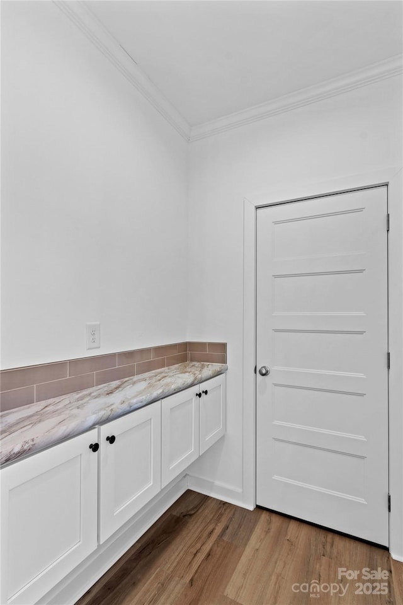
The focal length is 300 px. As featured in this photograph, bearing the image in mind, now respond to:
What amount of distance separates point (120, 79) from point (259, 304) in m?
1.57

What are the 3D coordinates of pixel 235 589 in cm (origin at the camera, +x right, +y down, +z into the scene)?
(16, 134, 141)

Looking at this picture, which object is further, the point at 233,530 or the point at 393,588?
the point at 233,530

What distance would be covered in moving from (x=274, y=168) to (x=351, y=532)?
2.27m

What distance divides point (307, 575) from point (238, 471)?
68 cm

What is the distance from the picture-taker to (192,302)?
7.59 feet

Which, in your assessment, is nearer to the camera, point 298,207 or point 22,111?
point 22,111

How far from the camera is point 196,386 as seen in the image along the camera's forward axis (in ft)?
5.82

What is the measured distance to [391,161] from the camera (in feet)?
5.54

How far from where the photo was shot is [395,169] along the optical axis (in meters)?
1.67

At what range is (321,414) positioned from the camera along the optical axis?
1850 millimetres

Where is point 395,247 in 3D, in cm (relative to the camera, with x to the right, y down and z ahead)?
(107, -30, 166)

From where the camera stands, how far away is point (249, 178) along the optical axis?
2117 mm

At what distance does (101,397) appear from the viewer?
1.32m

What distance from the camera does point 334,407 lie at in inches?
71.5

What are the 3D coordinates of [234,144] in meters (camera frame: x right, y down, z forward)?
(0.24, -1.15, 2.19)

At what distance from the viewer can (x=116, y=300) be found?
167cm

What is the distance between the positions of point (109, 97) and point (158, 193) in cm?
59

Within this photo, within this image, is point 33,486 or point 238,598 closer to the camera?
point 33,486

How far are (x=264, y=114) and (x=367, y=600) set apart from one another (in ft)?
8.99

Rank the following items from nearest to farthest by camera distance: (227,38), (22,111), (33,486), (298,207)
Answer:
1. (33,486)
2. (22,111)
3. (227,38)
4. (298,207)

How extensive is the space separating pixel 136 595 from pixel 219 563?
431 millimetres

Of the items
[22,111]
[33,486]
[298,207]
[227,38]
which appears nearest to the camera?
[33,486]
